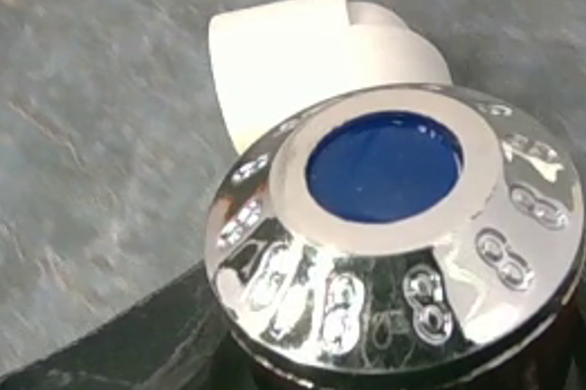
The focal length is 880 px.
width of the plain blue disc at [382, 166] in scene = 1.6 cm
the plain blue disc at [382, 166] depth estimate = 9.0 cm
